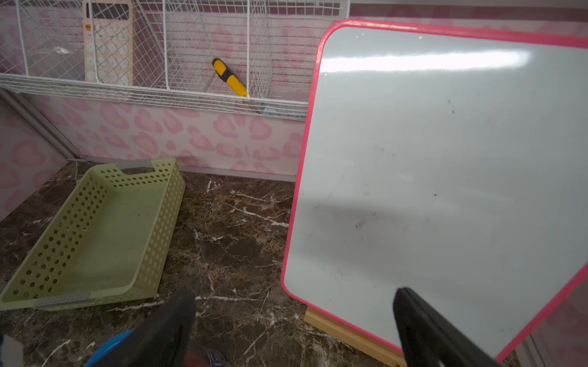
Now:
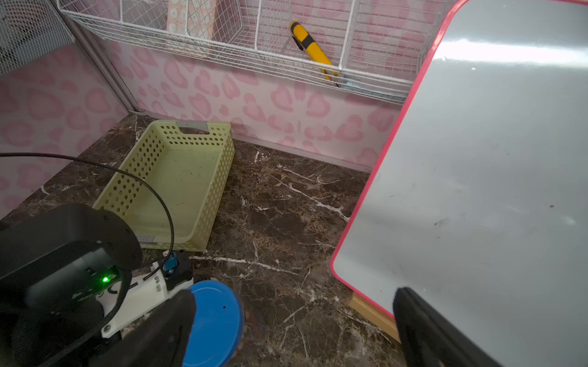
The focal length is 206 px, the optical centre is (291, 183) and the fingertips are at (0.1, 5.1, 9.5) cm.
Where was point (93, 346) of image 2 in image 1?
out of view
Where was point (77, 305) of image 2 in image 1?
out of view
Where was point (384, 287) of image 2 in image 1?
[333, 296]
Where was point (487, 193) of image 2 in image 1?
[387, 191]
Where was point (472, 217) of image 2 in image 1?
[382, 215]
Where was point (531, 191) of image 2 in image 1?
[417, 185]
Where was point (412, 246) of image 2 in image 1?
[345, 251]
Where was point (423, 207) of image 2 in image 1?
[343, 212]
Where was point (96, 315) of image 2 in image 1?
out of view
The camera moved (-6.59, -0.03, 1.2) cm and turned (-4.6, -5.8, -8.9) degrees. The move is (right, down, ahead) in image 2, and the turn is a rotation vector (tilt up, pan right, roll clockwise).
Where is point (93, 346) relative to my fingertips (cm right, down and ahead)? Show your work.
In image 1: out of view, so can't triangulate
Depth ≈ 19.9 cm
Right of the camera ≈ -19.2 cm
Down from the camera ≈ 14.7 cm
From the fingertips = (right, down, depth) - fingertips = (-19.2, 14.7, 19.9) - (0.1, 5.1, 9.5) = (-19.3, 9.6, 10.4) cm
Between the fingers? no
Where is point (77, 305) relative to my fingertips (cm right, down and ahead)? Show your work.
In image 1: out of view, so can't triangulate
Depth ≈ 17.0 cm
Right of the camera ≈ -17.7 cm
Down from the camera ≈ 9.4 cm
From the fingertips = (right, down, depth) - fingertips = (-17.7, 9.4, 17.0) - (0.1, 5.1, 9.5) = (-17.8, 4.3, 7.5) cm
Between the fingers? no
